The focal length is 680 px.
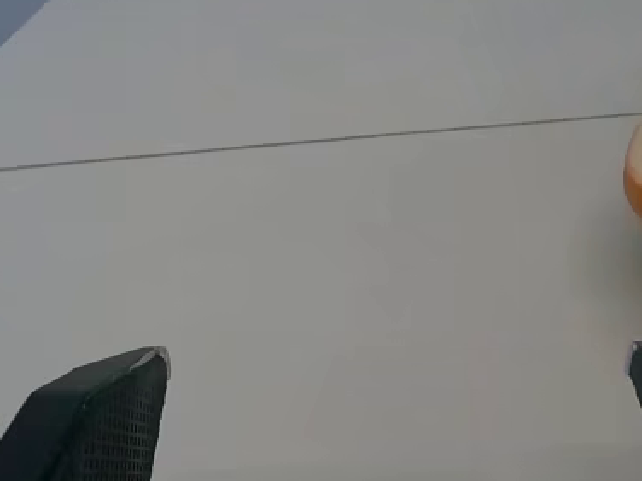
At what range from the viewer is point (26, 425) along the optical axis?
6.9 centimetres

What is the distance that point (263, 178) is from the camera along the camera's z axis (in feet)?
0.803

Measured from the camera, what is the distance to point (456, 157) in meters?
0.235

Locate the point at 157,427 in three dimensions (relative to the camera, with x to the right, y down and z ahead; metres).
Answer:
(-0.024, 0.027, 0.097)

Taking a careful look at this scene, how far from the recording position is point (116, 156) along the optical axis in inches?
10.84

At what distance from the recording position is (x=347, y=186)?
23.2cm

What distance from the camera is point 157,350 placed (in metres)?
0.099

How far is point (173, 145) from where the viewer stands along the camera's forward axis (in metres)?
0.274

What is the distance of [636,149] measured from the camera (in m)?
0.163

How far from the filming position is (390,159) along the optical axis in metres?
0.241
